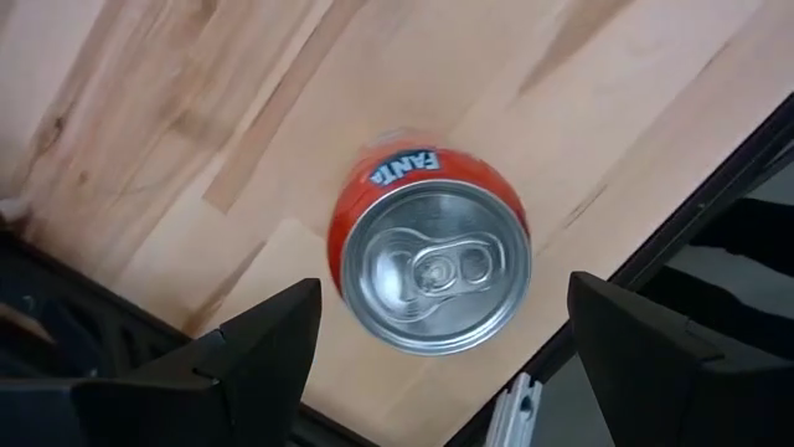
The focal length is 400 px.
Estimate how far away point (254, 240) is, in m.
0.234
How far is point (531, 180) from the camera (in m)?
0.233
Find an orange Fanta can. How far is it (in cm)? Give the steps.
Location: (429, 253)
Edge pixels: (407, 351), (451, 149)
Apparent span = sqrt((451 - 407)^2 + (351 - 149)^2) = 207 px
Real span ≈ 6.2 cm
Depth = focal length * real span / apparent span = 400 * 6.2 / 207 = 12.0 cm
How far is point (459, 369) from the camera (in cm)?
26.9
